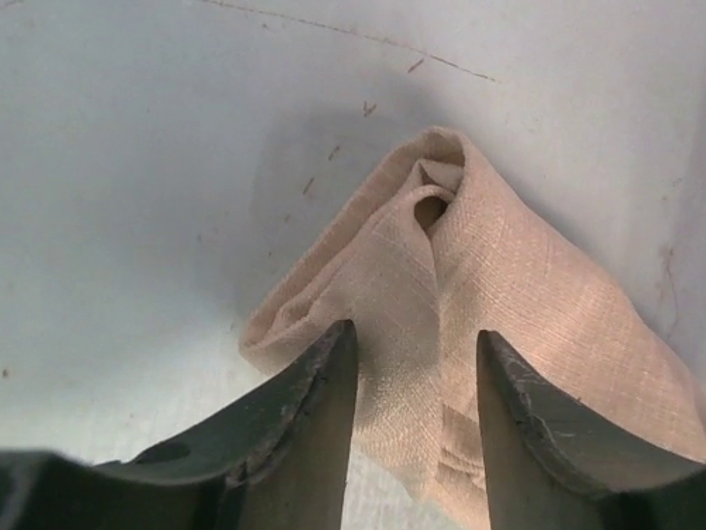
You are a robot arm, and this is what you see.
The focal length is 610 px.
how far away is the cloth seen at (523,296) from the spot at (465,326)
(1) 2.0 centimeters (2) 4.3 centimeters

1

how far away is the spot at (202,395) from the spot at (453,51)
(1) 5.6 centimeters (2) 11.7 centimeters (3) 2.7 centimeters

2

how far away is the spot at (252,305) from the spot at (189,168)
(1) 3.8 centimeters (2) 1.8 centimeters

1

how far away is the spot at (4,275) from the spot at (61,254)

1.1 centimeters

